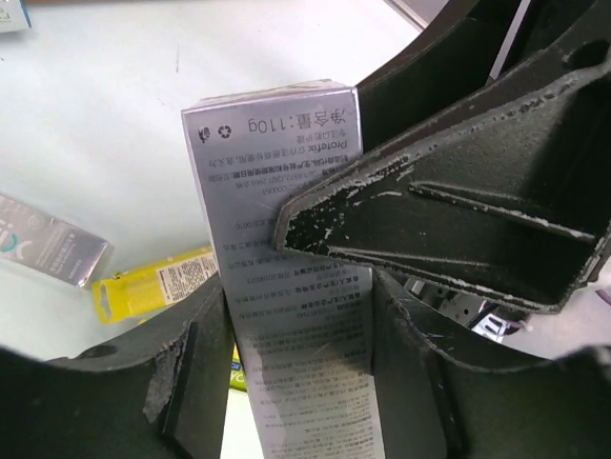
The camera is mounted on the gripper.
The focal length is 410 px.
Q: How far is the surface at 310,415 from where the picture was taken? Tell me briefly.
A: Along the camera's viewing axis, the surface at 310,415 is 14.3cm out.
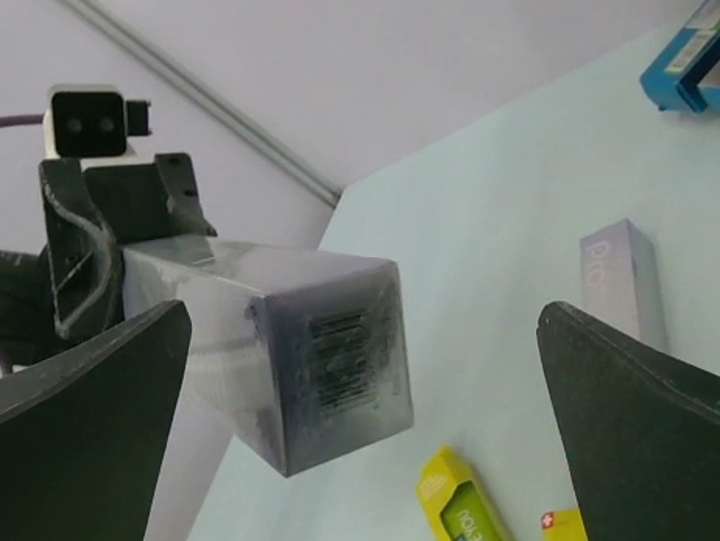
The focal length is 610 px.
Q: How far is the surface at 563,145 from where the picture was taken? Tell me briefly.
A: Along the camera's viewing axis, the surface at 563,145 is 66.0cm out.
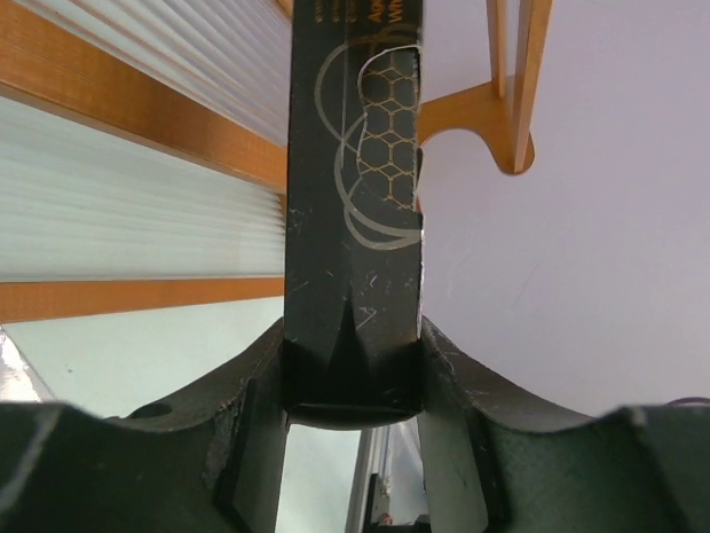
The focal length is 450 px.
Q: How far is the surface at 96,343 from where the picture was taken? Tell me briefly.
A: Along the camera's viewing axis, the surface at 96,343 is 27.9cm out.
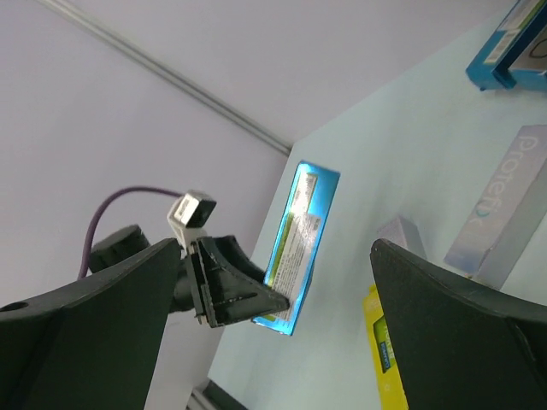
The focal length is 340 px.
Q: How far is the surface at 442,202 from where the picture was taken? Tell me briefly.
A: Along the camera's viewing axis, the surface at 442,202 is 45.1cm out.
